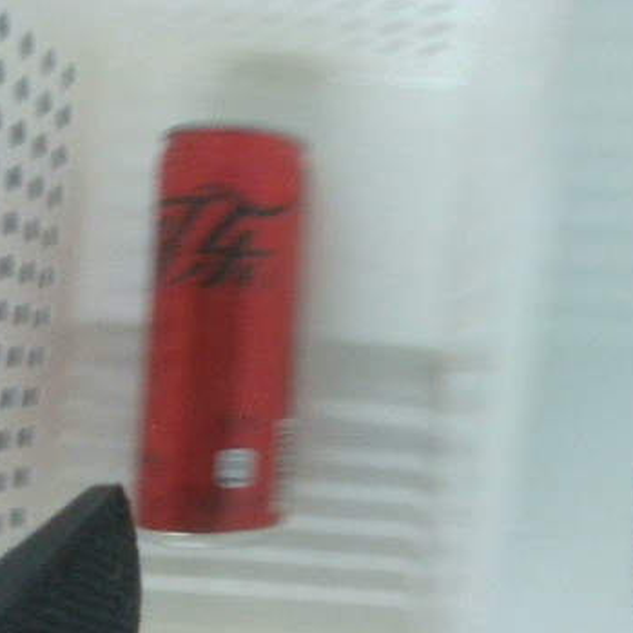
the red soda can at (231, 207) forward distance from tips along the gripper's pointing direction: 15.8 cm.
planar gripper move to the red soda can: Left: 4.8 cm; up: 1.3 cm.
